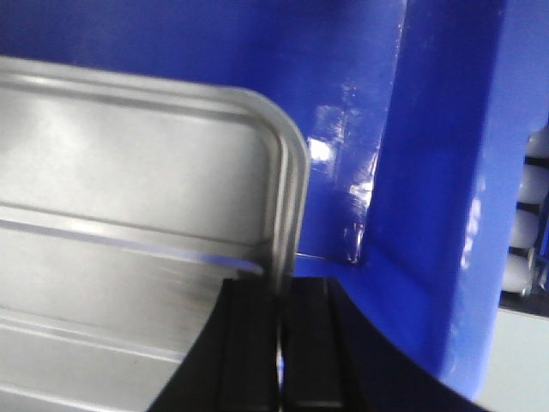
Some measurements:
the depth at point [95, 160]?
The depth is 12.2 centimeters.

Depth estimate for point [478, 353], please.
Approximately 17.1 centimeters.

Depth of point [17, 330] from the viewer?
13.9 centimeters.

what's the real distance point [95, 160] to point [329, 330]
About 8.1 centimeters.

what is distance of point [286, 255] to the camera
11.1 centimeters or so.

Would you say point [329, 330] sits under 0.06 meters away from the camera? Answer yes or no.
No

